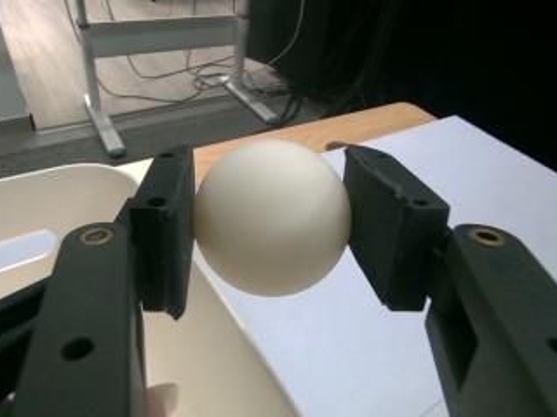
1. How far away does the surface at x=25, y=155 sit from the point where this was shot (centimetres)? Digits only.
146.1
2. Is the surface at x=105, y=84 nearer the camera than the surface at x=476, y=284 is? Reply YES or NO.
NO.
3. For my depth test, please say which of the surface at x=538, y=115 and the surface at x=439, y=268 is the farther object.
surface at x=538, y=115
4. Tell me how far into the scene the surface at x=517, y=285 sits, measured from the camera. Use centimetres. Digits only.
6.8
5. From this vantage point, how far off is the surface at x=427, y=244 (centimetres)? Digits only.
8.7
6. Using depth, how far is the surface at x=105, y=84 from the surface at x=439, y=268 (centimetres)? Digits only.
228.2
